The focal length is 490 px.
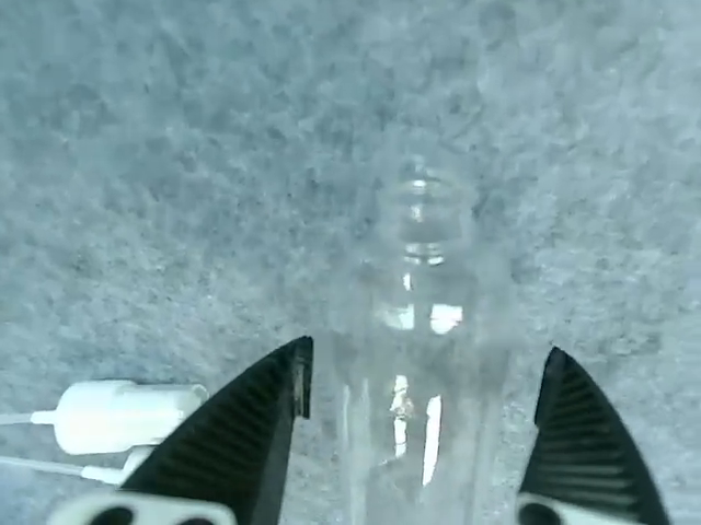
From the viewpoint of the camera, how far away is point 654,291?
0.123m

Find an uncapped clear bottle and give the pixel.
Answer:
[422,316]

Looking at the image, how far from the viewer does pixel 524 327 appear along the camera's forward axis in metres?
0.134

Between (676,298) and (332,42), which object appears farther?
(676,298)

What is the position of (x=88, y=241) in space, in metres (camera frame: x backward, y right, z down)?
(-0.136, -0.076, -0.006)

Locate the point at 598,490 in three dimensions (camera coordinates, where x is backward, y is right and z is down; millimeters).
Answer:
(-78, 37, 36)

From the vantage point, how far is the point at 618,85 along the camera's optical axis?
0.330 ft

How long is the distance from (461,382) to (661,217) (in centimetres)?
6.9

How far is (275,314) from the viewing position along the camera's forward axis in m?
0.142

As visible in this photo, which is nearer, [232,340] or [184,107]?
[184,107]

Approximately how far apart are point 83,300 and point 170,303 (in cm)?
2.7

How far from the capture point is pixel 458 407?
15.1 centimetres

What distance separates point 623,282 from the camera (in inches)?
4.86

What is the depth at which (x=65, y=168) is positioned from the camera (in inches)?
4.95

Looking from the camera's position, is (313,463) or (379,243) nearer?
(379,243)

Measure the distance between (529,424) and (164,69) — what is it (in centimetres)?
14.0

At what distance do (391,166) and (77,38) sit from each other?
0.075 m

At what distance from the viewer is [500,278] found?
127 millimetres
